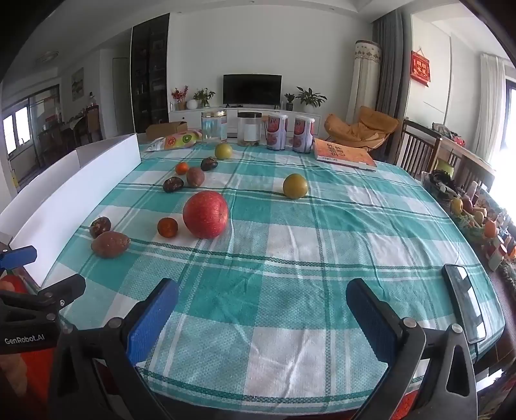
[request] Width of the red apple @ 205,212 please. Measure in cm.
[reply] 6.2
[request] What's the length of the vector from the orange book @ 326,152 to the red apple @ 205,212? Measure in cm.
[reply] 47.2
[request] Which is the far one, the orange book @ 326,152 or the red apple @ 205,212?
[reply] orange book
